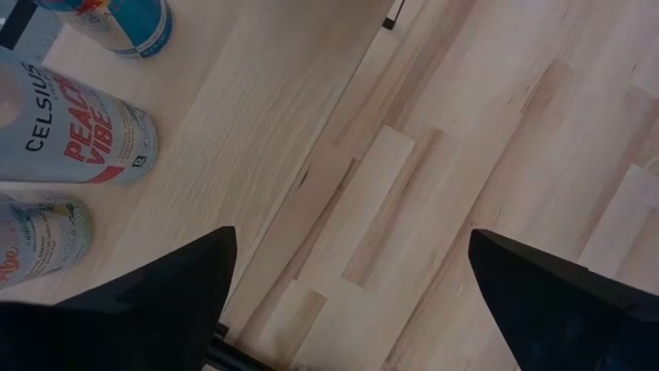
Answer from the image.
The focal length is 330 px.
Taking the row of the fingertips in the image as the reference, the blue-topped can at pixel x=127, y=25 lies above it.
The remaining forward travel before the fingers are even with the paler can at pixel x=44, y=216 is 8 centimeters.
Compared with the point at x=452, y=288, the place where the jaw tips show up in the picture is higher.
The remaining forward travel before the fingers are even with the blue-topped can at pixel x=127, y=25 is 12 centimeters.
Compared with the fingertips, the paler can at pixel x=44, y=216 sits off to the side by 18 centimeters left.
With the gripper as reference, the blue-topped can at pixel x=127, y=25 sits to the left.
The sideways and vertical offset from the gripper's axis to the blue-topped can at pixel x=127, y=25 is 13 centimeters left and 8 centimeters up.
